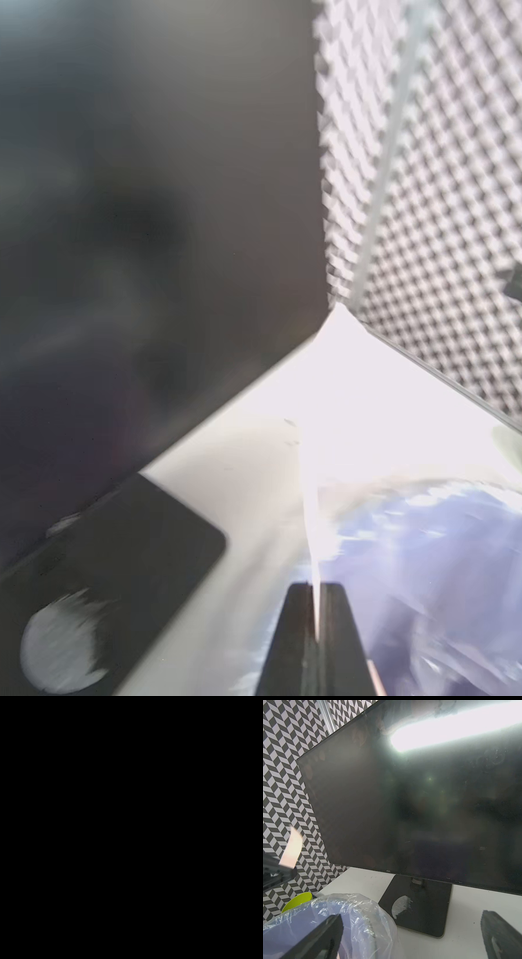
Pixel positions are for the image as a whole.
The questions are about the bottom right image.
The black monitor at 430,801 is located 0.217 meters from the end effector's fingertips.
